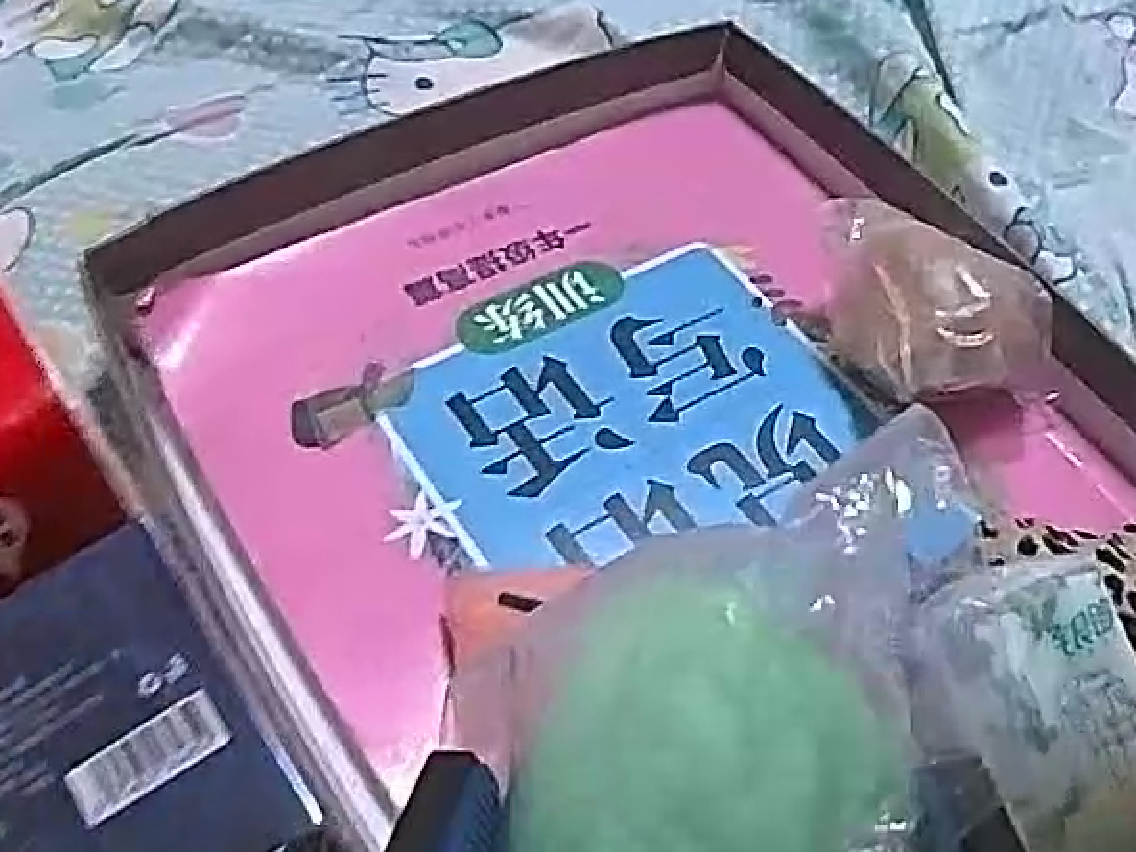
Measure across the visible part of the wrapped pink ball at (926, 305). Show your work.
Physical span: about 5.9 cm
Edge pixels: (830, 300), (1050, 312)
Span in the image = sqrt((1050 - 830)^2 + (312 - 300)^2) = 220 px
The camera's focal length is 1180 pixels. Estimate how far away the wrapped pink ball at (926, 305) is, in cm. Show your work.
Distance = focal length * physical span / span in the image = 1180 * 5.9 / 220 = 31.6 cm
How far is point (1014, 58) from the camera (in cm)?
42.7
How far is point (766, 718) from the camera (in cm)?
10.6
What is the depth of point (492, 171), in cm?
36.0
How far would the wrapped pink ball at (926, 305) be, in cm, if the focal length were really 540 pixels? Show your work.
Distance = focal length * physical span / span in the image = 540 * 5.9 / 220 = 14.5 cm
